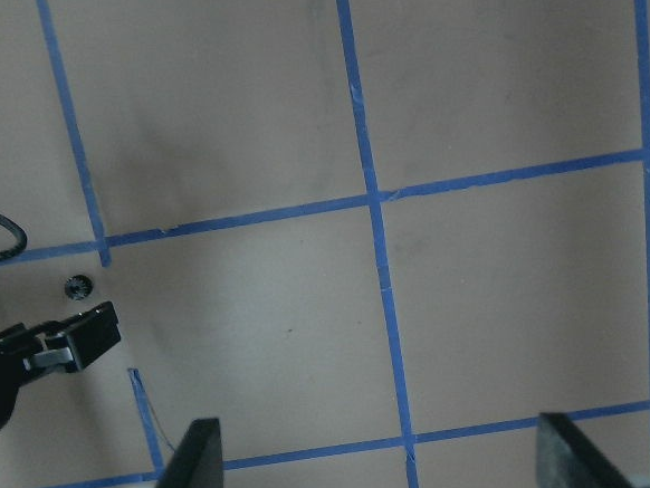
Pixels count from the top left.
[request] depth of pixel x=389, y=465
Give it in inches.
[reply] Around 20.2 in.
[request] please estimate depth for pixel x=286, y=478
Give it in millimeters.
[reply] Around 520 mm.
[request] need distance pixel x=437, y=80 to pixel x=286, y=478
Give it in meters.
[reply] Around 0.403 m.
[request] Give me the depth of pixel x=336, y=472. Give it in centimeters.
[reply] Around 51.7 cm.
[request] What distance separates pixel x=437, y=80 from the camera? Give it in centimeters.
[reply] Around 43.2 cm.
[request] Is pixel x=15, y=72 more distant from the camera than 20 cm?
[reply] Yes.
